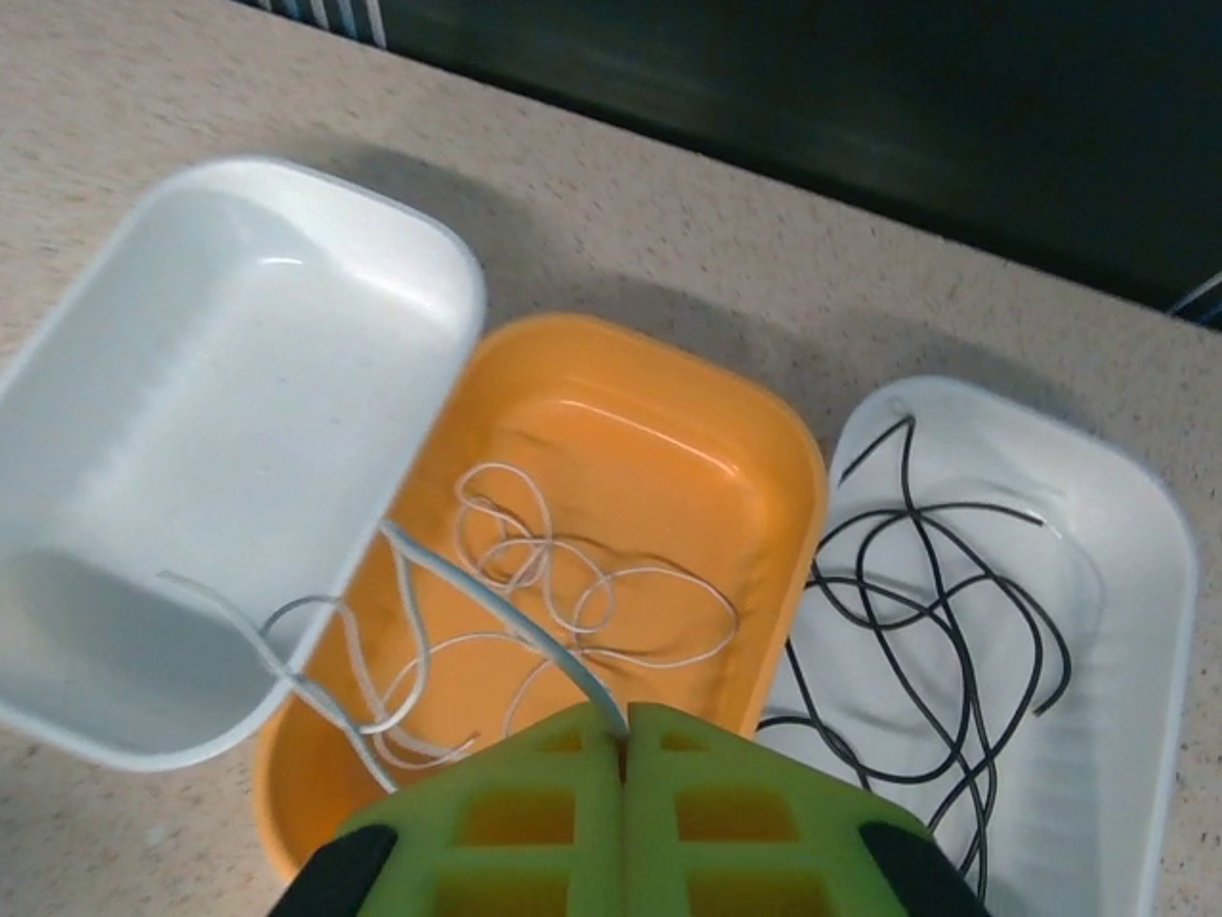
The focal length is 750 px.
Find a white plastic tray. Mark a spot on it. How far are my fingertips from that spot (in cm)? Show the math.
Where the fingertips would meet: at (624, 744), depth ≈ 9.3 cm
White plastic tray: at (218, 411), depth ≈ 36.0 cm
Ahead = object depth − fingertip depth = 36.0 − 9.3 = 26.7 cm
Right of the fingertips ≈ -19.3 cm
Down from the fingertips ≈ -6.1 cm
Straight-line distance = √(ahead² + right² + down²) = √(26.7² + (-19.3)² + (-6.1)²) = 33.5 cm
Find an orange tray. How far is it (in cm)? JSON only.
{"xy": [663, 457], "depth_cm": 36.9}
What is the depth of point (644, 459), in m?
0.37
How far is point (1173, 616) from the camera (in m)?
0.31
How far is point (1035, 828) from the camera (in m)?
0.33
